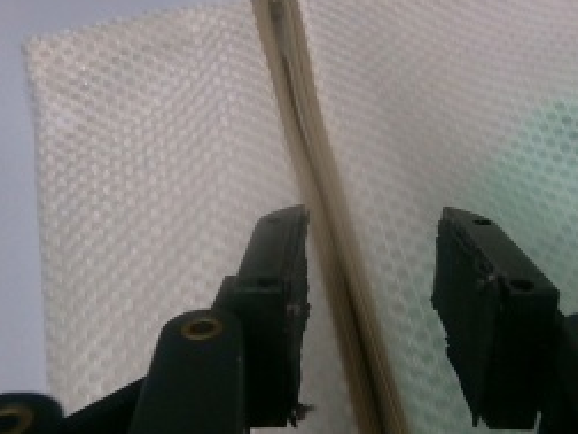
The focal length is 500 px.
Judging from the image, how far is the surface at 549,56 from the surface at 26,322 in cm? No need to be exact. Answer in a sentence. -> The distance of the surface at 549,56 from the surface at 26,322 is about 18 cm.
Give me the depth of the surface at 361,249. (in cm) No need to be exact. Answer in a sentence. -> The surface at 361,249 appears at a camera distance of 14 cm.
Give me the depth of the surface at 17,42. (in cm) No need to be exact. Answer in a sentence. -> Looking through the camera, the surface at 17,42 is about 17 cm away.
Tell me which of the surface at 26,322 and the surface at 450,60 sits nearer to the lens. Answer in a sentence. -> Looking at the surface at 26,322 and the surface at 450,60, the camera sits closer to the surface at 26,322.
